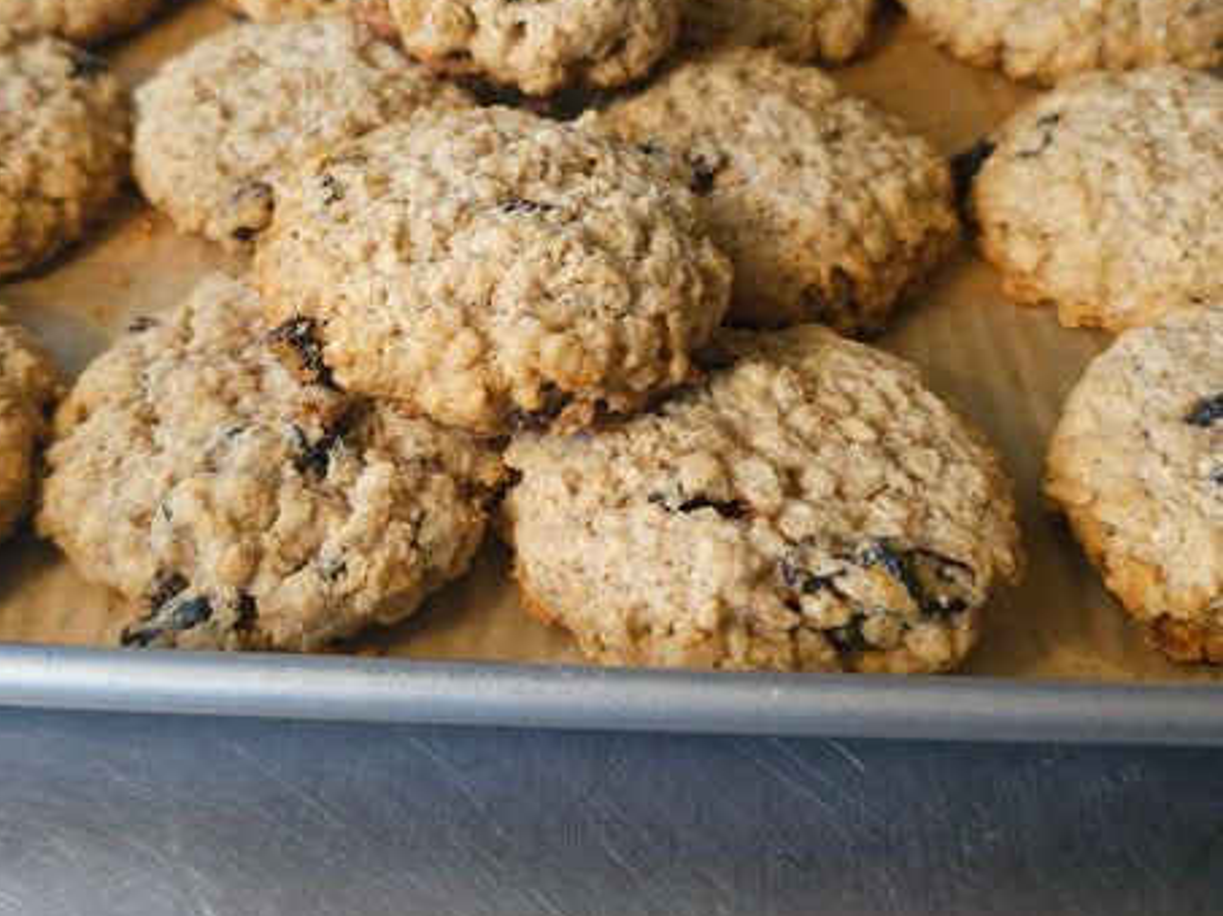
### Work out how far point [1102, 414] is from the camera's viewpoint. (in cm)
About 29.0 centimeters

### what is distance of point [106, 820] to the camera
(in cm)
About 25.5 centimeters

### Tell me how far it is between the cookie @ [768, 517] and point [1102, 414]. (in cm)
About 7.0 centimeters

